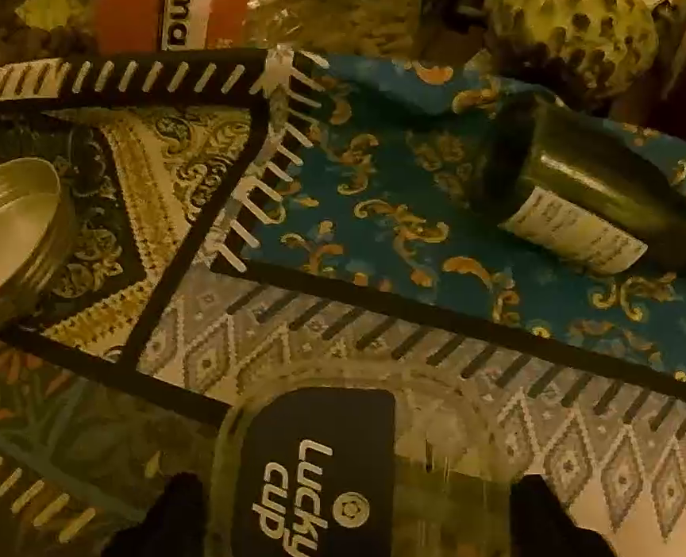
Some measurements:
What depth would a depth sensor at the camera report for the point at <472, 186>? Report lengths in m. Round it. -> 0.16
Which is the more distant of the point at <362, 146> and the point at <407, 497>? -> point at <362, 146>
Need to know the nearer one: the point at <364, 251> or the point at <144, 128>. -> point at <364, 251>
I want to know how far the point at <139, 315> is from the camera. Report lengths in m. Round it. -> 0.14
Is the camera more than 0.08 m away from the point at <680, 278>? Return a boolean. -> true
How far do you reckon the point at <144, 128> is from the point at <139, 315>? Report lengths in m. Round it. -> 0.09
